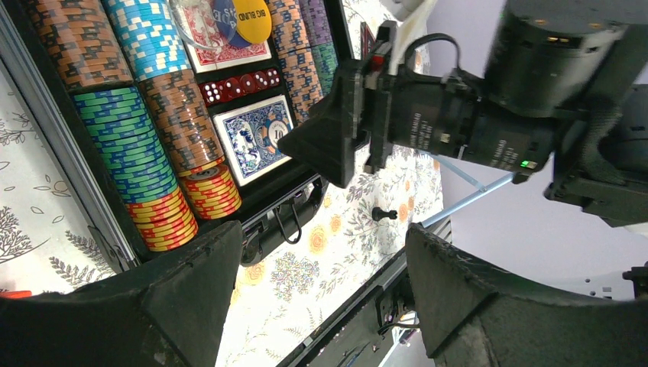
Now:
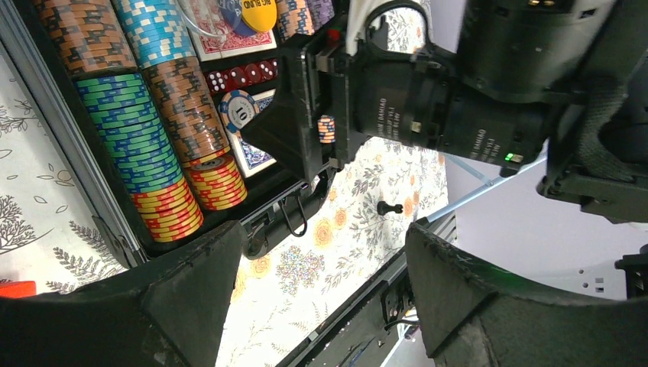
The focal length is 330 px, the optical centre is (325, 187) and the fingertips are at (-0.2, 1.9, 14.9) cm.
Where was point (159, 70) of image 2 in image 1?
[155, 83]
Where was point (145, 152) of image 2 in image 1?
[141, 164]
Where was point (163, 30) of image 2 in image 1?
[159, 45]
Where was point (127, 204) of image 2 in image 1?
[122, 214]
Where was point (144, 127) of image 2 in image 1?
[140, 139]
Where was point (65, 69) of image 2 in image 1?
[62, 84]
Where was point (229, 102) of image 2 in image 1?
[224, 112]
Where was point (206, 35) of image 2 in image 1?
[201, 47]
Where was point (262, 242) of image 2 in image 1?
[256, 249]
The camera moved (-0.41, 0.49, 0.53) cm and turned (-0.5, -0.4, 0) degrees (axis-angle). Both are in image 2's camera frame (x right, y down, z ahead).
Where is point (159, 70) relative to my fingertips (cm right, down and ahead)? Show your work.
Match in image 1: (155, 83)
Lens distortion: small
With the camera's turn undone = (155, 83) rotated by (0.5, 0.4, 0) degrees = (157, 80)
Shift in y = 80 - 70 = 10 px
Pixels from centre = 80 - 187 = -107 px
Depth = (focal length * move down - pixels from centre * move ahead) / shift = (330 * 0.49 - (-107) * 0.53) / 10 = (161.7 - (-56.71)) / 10 = 218.41 / 10 = 21.8 cm
Right of the camera ≈ -11.1 cm
Down from the camera ≈ -7.8 cm
Offset = (right, down, depth) - fingertips = (-11.1, -7.8, 21.8) - (-0.2, 1.9, 14.9) = (-10.9, -9.7, 6.9) cm
Between the fingers? no
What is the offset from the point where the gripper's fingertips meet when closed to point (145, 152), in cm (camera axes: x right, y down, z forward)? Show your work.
Match in image 1: (141, 164)
Lens distortion: small
With the camera's turn undone = (141, 164) rotated by (0.5, 0.4, 0) degrees = (144, 161)
Shift in y = 161 - 152 = 9 px, too small to triangulate
Estimated depth ≈ 20.5 cm
Right of the camera = (x - centre x) * depth / focal length = (145 - 325) * 20.5 / 330 = -11.2 cm
Down from the camera = (y - centre y) * depth / focal length = (152 - 187) * 20.5 / 330 = -2.2 cm
Offset = (right, down, depth) - fingertips = (-11.2, -2.2, 20.5) - (-0.2, 1.9, 14.9) = (-11.0, -4.1, 5.6) cm
Between the fingers? no
